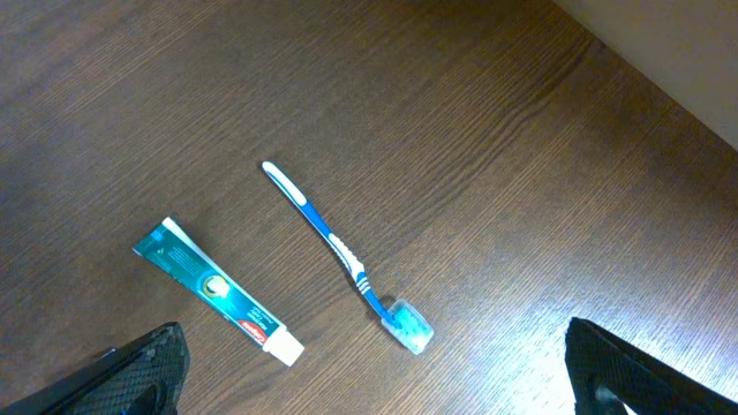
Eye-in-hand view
Prompt: If the toothpaste must leave the photo by the nearest side, which way does it travel, left or right?
Response: left

Prompt: Suppose the right side of the image were blacked out. Would the toothpaste be hidden?
Response: no

